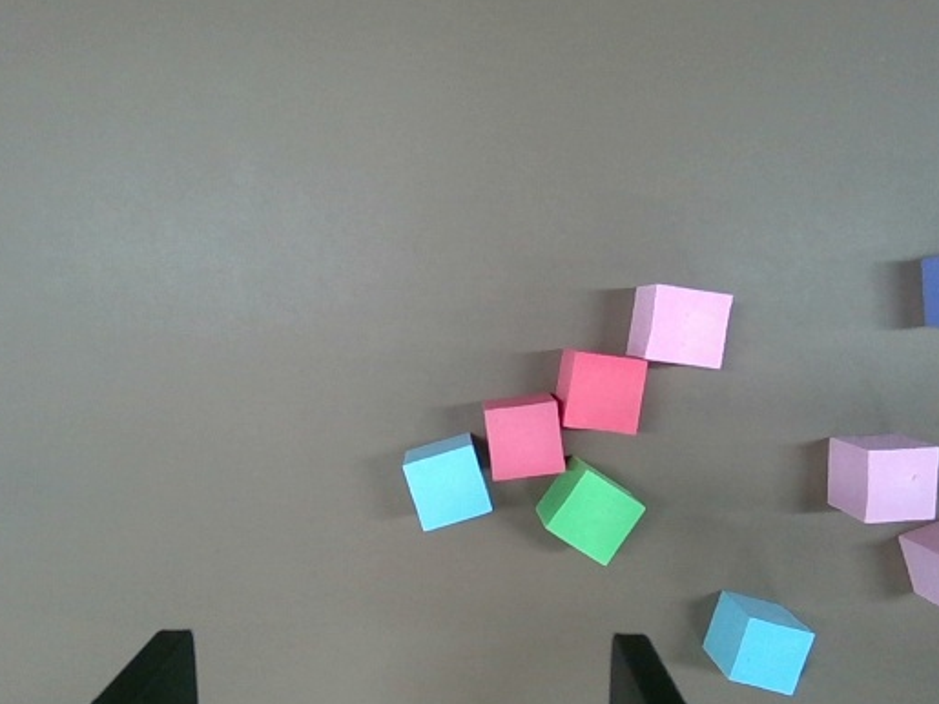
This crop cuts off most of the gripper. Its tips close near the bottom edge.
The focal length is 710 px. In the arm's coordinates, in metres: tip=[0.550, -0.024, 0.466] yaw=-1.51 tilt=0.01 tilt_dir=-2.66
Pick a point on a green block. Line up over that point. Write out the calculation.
Green block: pixel (589, 509)
Going straight down, the gripper lands at: (434, 425)
Offset right in the image ≈ 0.127 m
Offset up in the image ≈ -0.066 m
Image right, in the arm's axes = (cos(yaw), sin(yaw)) = (cos(-1.51), sin(-1.51)) = (0.061, -0.998)
Image up, in the arm's axes = (-sin(yaw), cos(yaw)) = (0.998, 0.061)
Move = offset right · image right + offset up · image up = 0.127 · (0.061, -0.998) + (-0.066) · (0.998, 0.061) = (-0.058, -0.131) m
New position = tip + move = (0.550, -0.024) + (-0.058, -0.131) = (0.492, -0.155) m
Distance to move = √((-0.058)² + (-0.131)²) = 0.143 m
Lined up before moving (within 0.02 m)? 0.143 ≥ 0.02, so no
